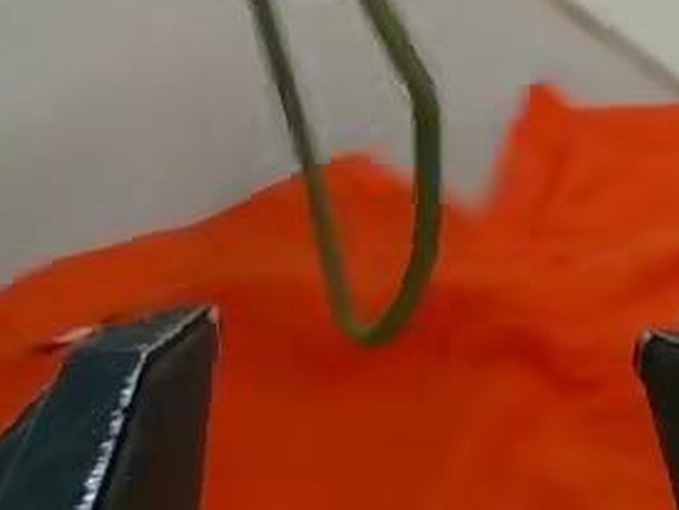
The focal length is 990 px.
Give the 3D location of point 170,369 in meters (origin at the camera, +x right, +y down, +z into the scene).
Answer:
(-0.014, 0.009, 0.080)

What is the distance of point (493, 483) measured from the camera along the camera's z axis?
27.6 cm

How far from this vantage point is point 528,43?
47.1 centimetres

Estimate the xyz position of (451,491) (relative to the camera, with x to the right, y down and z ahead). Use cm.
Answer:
(3.2, 6.7, 27.5)

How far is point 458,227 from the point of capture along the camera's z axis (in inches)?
14.08

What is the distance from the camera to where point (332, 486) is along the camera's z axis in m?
0.281

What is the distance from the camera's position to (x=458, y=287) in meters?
0.325

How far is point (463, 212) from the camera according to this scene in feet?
1.198

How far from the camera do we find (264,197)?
373 mm

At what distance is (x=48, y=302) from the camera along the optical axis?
340 mm

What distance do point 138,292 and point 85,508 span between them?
0.282 meters

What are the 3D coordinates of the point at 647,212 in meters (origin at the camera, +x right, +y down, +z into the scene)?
(0.114, -0.016, 0.361)

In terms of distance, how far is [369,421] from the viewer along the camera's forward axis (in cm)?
29.6

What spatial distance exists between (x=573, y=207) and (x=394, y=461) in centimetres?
13.2
